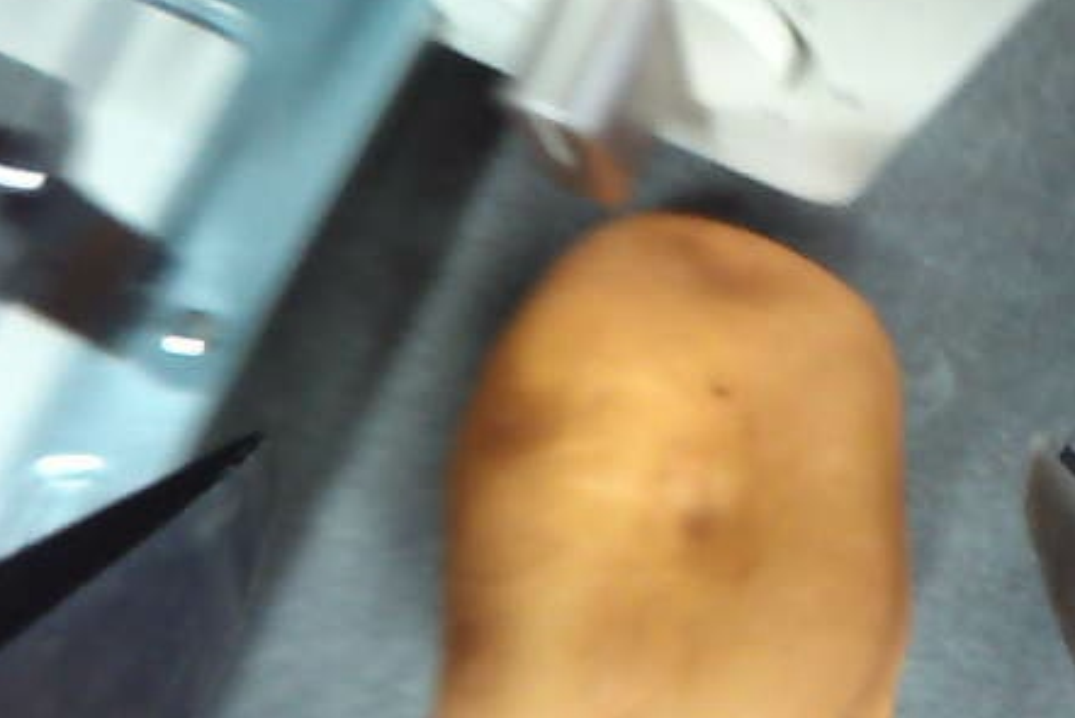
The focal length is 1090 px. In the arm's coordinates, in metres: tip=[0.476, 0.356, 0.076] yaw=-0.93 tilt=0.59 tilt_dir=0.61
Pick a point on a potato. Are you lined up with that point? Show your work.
Potato: pixel (677, 524)
Spot straight below the gripper: (671, 463)
Error right in the image ~ 0.001 m
Error up in the image ~ -0.007 m
Image right, in the arm's axes = (cos(yaw), sin(yaw)) = (cos(-0.93), sin(-0.93)) = (0.598, -0.802)
Image up, in the arm's axes = (-sin(yaw), cos(yaw)) = (0.802, 0.598)
Move = error right * image right + error up * image up = 0.001 * (0.598, -0.802) + (-0.007) * (0.802, 0.598) = (-0.005, -0.005) m
Target = tip + move = (0.476, 0.356) + (-0.005, -0.005) = (0.471, 0.351) m
Distance to move = sqrt((-0.005)**2 + (-0.005)**2) = 0.007 m
Lined up (within 0.02 m)? 0.007 < 0.02, so yes
